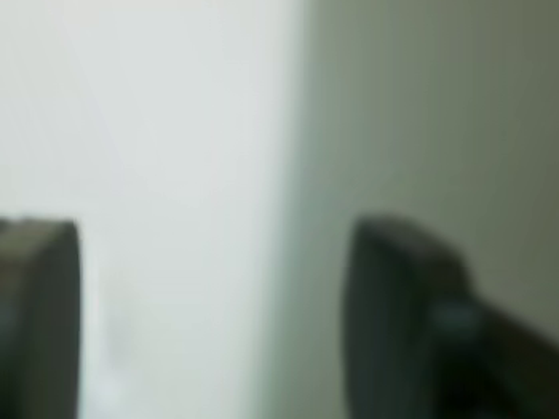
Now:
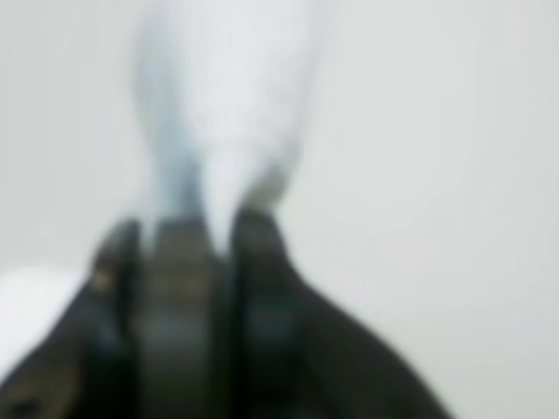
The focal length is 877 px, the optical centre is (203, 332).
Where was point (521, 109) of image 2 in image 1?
[9, 130]
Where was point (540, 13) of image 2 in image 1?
[14, 54]
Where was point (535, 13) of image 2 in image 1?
[11, 55]
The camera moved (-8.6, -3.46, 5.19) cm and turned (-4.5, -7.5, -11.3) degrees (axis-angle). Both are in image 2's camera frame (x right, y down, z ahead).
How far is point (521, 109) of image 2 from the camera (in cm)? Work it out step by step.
Match in image 1: (9, 130)
Lens distortion: small
Corrected for the turn = (9, 130) rotated by (4.5, 7.5, 11.3) degrees = (173, 37)
Parallax in x = 173 - 521 = -348 px
Pixels from centre = 173 - 203 = -30 px
Depth = (focal length * move right - pixels from centre * move ahead) / parallax = (877 * (-8.6) - (-30) * 5.19) / (-348) = (-7542.2 - (-155.7)) / (-348) = -7386.5 / (-348) = 21.2 cm
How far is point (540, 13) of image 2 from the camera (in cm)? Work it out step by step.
Match in image 1: (14, 54)
Lens distortion: small
Corrected for the turn = (14, 54) rotated by (4.5, 7.5, 11.3) degrees = (192, -40)
Parallax in x = 192 - 540 = -348 px
Pixels from centre = 192 - 203 = -11 px
Depth = (focal length * move right - pixels from centre * move ahead) / parallax = (877 * (-8.6) - (-11) * 5.19) / (-348) = (-7542.2 - (-57.09)) / (-348) = -7485.11 / (-348) = 21.5 cm
